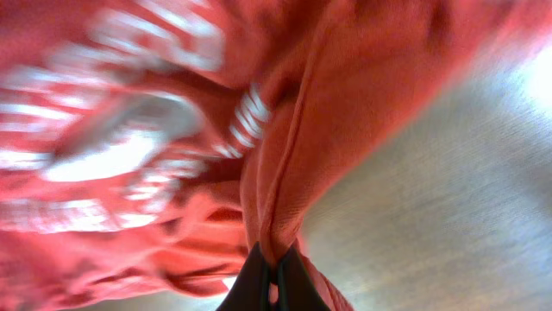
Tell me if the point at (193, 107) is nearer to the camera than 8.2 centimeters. no
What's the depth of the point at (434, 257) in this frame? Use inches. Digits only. 10
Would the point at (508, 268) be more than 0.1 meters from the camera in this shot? yes
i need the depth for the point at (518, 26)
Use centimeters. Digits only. 16
